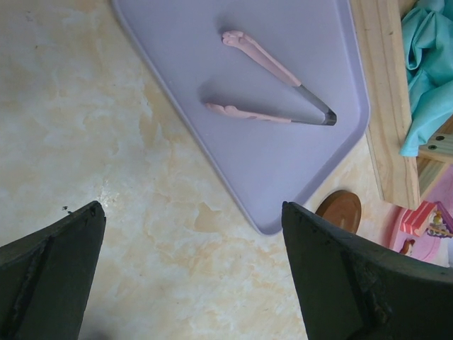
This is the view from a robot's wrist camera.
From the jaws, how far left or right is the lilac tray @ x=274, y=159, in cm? It comes to 8.8 cm right.
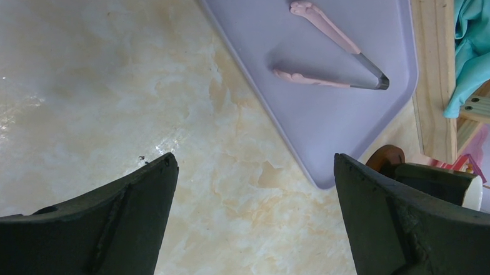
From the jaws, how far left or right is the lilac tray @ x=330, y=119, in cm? It comes to 8.8 cm right.
